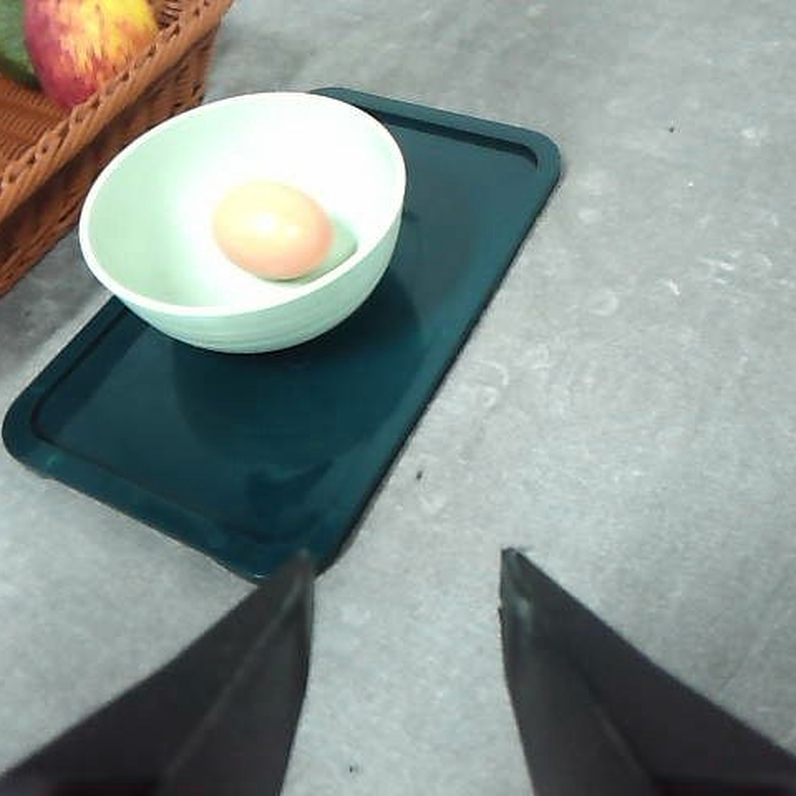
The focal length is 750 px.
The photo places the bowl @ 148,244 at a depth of 33.3 cm.
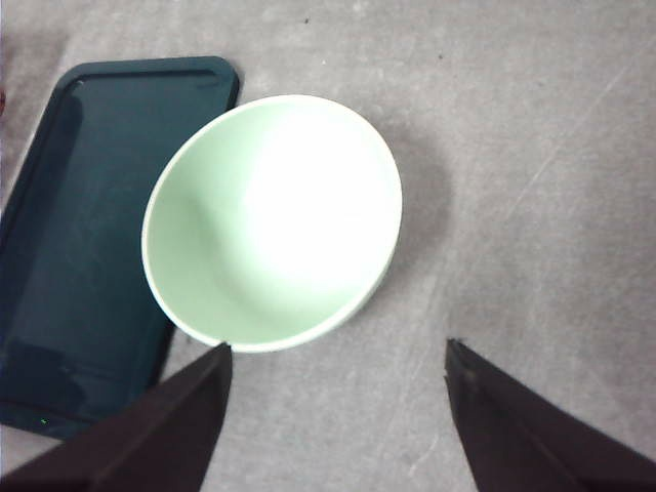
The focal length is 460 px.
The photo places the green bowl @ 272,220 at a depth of 29.4 cm.
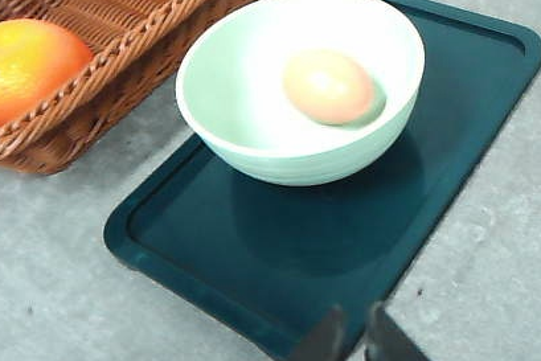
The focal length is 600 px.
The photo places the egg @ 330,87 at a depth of 34.0 cm.
